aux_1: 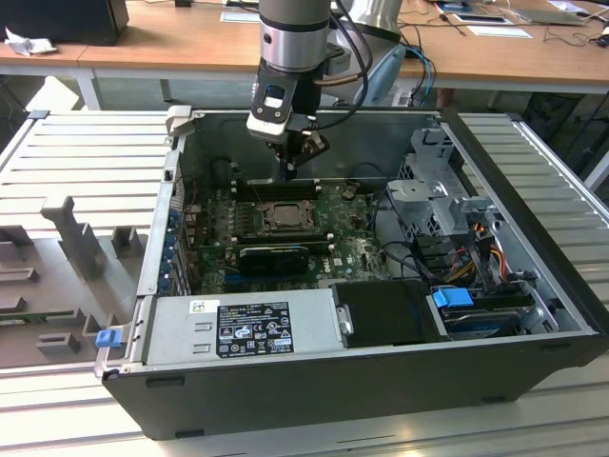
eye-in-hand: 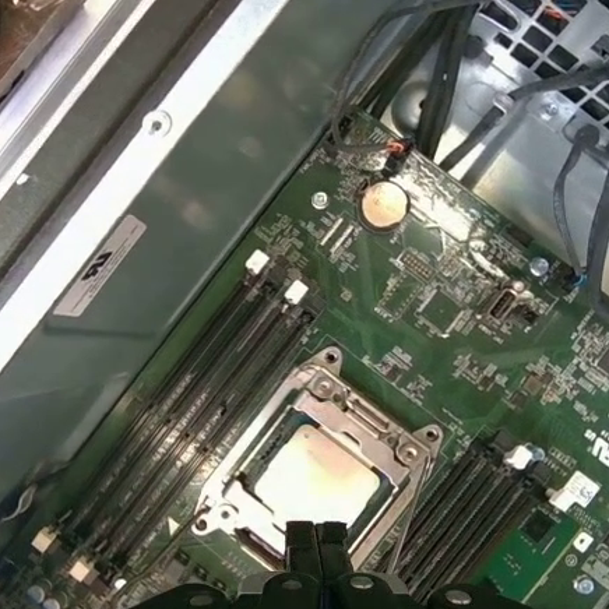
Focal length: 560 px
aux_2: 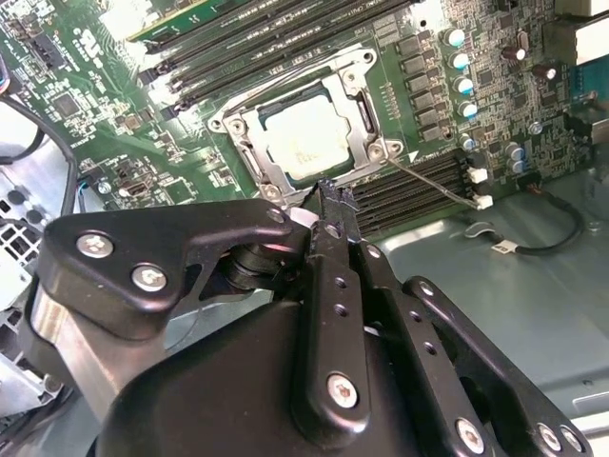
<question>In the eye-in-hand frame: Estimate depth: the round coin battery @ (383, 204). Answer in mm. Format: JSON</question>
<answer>{"answer_mm": 239}</answer>
